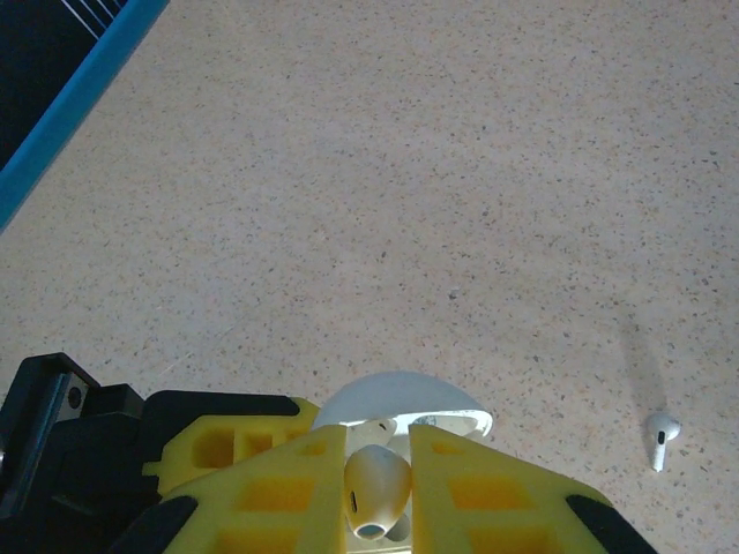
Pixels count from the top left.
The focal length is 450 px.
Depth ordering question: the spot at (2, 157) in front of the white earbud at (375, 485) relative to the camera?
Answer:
No.
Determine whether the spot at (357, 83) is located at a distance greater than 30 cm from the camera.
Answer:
Yes.
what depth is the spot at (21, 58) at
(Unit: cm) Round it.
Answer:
Approximately 51 cm.
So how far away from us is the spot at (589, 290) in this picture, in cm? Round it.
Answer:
Estimated at 31 cm.
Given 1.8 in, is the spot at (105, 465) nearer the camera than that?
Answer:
No.
